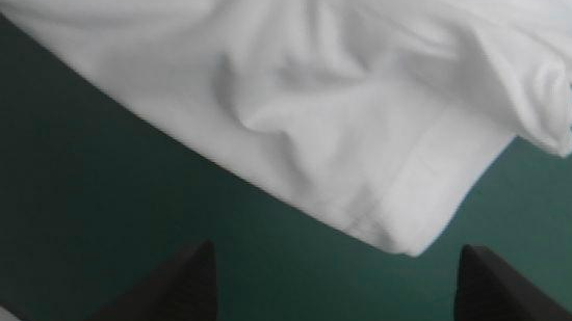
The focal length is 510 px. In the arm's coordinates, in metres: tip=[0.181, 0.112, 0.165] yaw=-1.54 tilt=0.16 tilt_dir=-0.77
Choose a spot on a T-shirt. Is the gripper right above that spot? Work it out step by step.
T-shirt: at (410, 64)
Going straight down, the gripper lands at: (312, 182)
Error right in the picture ~ 0.036 m
Error up in the picture ~ 0.044 m
Picture right, in the arm's axes = (cos(yaw), sin(yaw)) = (cos(-1.54), sin(-1.54)) = (0.031, -1.000)
Picture up, in the arm's axes = (-sin(yaw), cos(yaw)) = (1.000, 0.031)
Move = error right * picture right + error up * picture up = 0.036 * (0.031, -1.000) + 0.044 * (1.000, 0.031) = (0.045, -0.035) m
Target = tip + move = (0.181, 0.112) + (0.045, -0.035) = (0.226, 0.077) m
Length of the move = sqrt(0.045**2 + (-0.035)**2) = 0.057 m
Lined up (within 0.02 m)? 0.057 >= 0.02, so no
